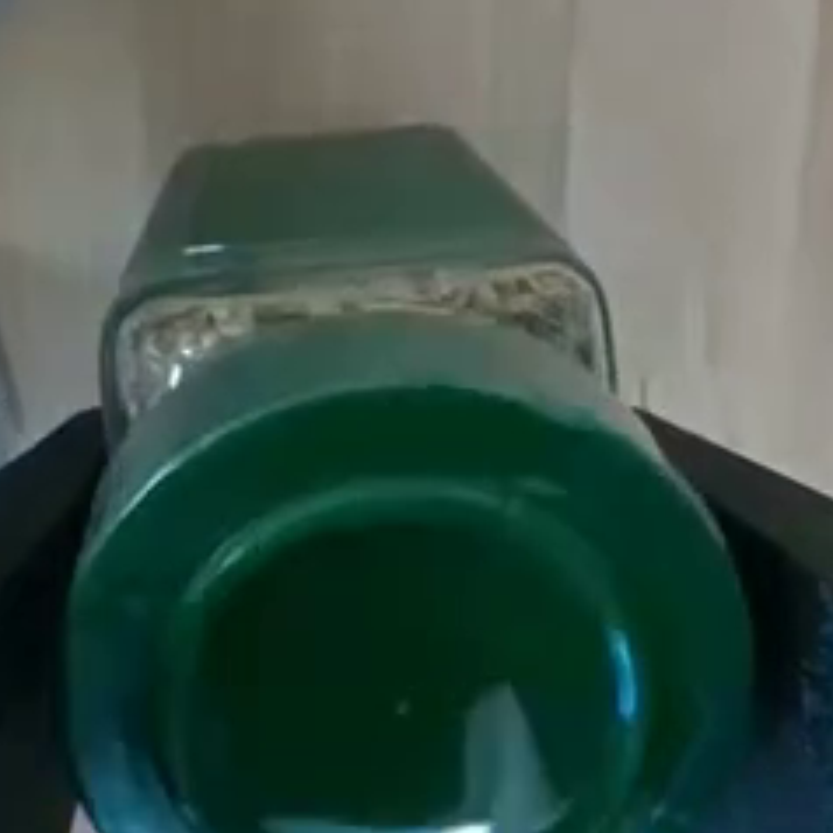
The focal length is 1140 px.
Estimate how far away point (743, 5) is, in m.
0.221
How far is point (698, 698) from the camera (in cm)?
7.4
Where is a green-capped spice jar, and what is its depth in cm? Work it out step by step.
Location: (411, 638)
Endpoints: (94, 507), (696, 502)
Span in the image = √((696 − 94)² + (507 − 502)²) = 602 px
Actual span ≈ 3.9 cm
Distance = focal length × actual span / span in the image = 1140 × 3.9 / 602 = 7.4 cm
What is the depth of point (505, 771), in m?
0.075
